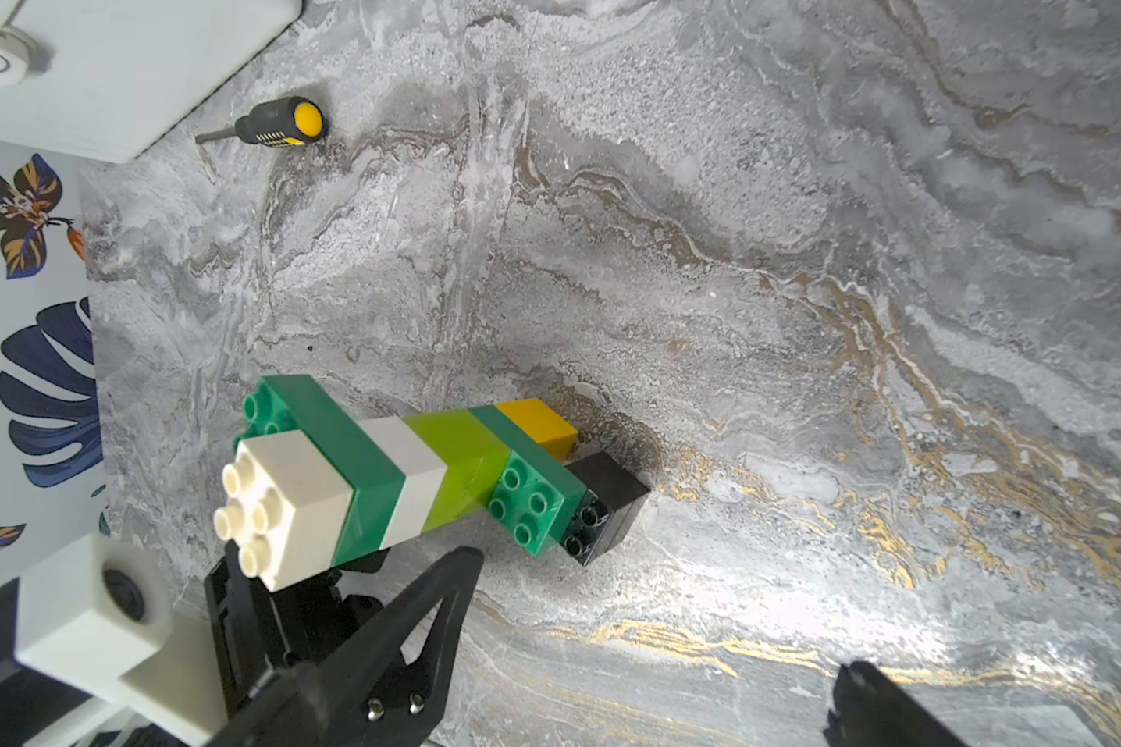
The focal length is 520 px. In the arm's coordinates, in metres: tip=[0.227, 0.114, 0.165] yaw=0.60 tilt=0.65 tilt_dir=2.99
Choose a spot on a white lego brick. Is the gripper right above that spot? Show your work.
White lego brick: at (403, 447)
Spot straight below the gripper: (761, 508)
Offset right in the picture ≈ -0.108 m
Offset up in the picture ≈ 0.029 m
Picture right, in the arm's axes = (cos(yaw), sin(yaw)) = (cos(0.60), sin(0.60)) = (0.825, 0.565)
Picture up, in the arm's axes = (-sin(yaw), cos(yaw)) = (-0.565, 0.825)
Move = offset right × picture right + offset up × picture up = -0.108 × (0.825, 0.565) + 0.029 × (-0.565, 0.825) = (-0.105, -0.037) m
Goal = tip + move = (0.227, 0.114) + (-0.105, -0.037) = (0.122, 0.077) m
Length of the move = √((-0.105)² + (-0.037)²) = 0.111 m
Lined up (within 0.02 m)? 0.111 ≥ 0.02, so no
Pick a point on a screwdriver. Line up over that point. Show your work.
Screwdriver: at (284, 122)
Spot straight below the gripper: (761, 508)
Offset right in the picture ≈ -0.301 m
Offset up in the picture ≈ 0.207 m
Picture right, in the arm's axes = (cos(yaw), sin(yaw)) = (cos(0.60), sin(0.60)) = (0.825, 0.565)
Picture up, in the arm's axes = (-sin(yaw), cos(yaw)) = (-0.565, 0.825)
Move = offset right × picture right + offset up × picture up = -0.301 × (0.825, 0.565) + 0.207 × (-0.565, 0.825) = (-0.365, 0.001) m
Goal = tip + move = (0.227, 0.114) + (-0.365, 0.001) = (-0.138, 0.115) m
Length of the move = √((-0.365)² + 0.001²) = 0.365 m
Already lined up (within 0.02 m)? 0.365 ≥ 0.02, so no
